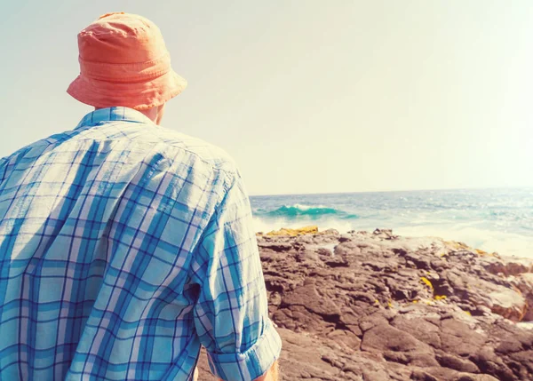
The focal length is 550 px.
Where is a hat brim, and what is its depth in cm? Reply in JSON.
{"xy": [127, 91], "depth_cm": 134.1}
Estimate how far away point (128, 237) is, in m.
1.128
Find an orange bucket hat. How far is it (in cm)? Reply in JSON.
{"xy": [124, 64], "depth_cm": 132.4}
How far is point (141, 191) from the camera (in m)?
1.147
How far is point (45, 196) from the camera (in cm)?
114.9
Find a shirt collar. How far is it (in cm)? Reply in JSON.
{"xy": [113, 116], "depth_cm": 128.9}
